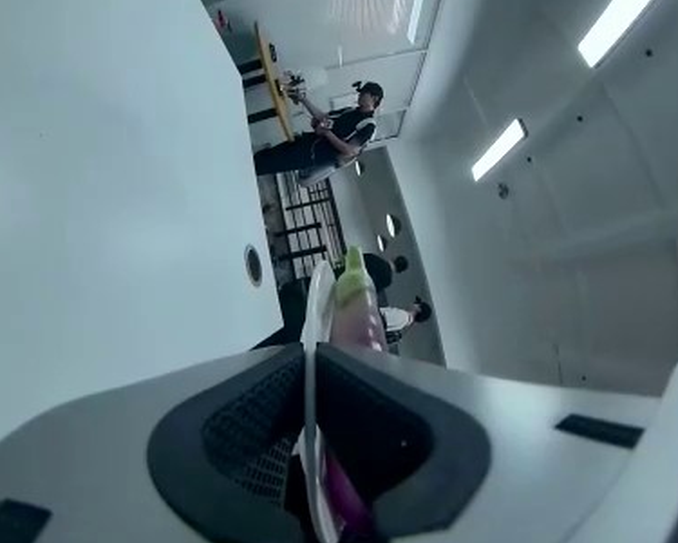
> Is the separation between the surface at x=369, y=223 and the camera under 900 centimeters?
yes
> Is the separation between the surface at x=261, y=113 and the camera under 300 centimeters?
yes
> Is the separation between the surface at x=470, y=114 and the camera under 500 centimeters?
yes
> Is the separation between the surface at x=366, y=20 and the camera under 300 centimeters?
yes
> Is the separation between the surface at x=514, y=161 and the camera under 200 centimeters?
no
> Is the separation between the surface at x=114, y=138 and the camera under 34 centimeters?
yes
